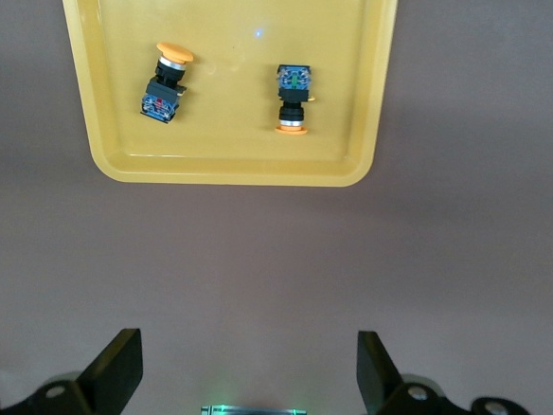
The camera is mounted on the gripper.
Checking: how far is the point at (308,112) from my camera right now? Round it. 44 cm.
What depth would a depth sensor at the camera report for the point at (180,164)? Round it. 45 cm.
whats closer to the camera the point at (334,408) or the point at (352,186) The point at (352,186).
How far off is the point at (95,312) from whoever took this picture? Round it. 56 cm.
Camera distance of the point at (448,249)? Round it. 54 cm.
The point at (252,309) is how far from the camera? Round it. 57 cm.
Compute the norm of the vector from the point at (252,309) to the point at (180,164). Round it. 26 cm.
